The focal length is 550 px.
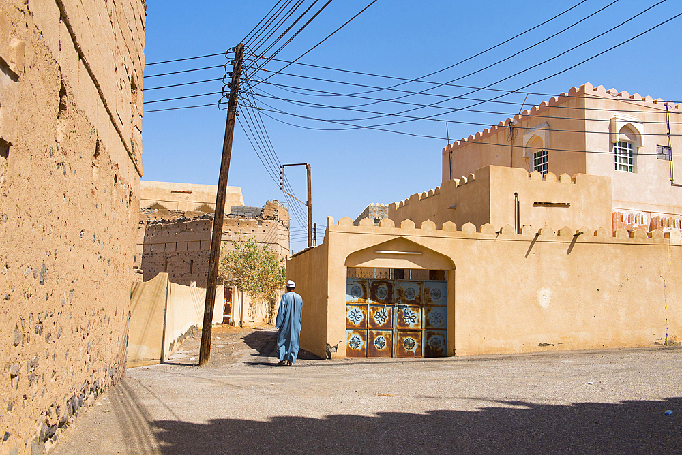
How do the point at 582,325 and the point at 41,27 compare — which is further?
the point at 582,325

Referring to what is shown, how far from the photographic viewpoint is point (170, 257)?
1125 inches

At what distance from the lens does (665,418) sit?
5.82 meters

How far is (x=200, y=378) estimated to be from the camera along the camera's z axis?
9.21 metres

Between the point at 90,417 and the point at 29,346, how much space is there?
215cm

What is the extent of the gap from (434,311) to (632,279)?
214 inches

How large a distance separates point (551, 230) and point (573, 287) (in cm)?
154

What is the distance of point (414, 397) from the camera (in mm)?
7297

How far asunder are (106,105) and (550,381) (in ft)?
23.9

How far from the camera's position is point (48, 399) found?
4316mm

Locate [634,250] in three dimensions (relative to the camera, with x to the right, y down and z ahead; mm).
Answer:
(7650, 613, 14383)

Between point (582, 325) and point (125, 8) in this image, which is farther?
point (582, 325)

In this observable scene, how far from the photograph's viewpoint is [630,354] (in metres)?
12.2

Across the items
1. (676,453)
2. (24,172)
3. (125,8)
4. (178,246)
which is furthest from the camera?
(178,246)

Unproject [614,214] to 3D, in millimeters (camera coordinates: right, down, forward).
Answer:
(8636, -399, 17453)

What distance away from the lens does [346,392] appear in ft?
25.2

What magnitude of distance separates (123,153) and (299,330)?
5.61 meters

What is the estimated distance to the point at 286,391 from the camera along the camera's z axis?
7754 millimetres

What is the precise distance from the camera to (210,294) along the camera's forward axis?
452 inches

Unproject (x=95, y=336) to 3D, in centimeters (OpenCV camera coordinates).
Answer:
(-270, 120, 607)

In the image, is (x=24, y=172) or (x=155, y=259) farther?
(x=155, y=259)

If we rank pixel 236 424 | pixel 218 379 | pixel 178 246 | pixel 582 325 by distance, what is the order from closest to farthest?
1. pixel 236 424
2. pixel 218 379
3. pixel 582 325
4. pixel 178 246

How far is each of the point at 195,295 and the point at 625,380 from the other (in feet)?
45.5
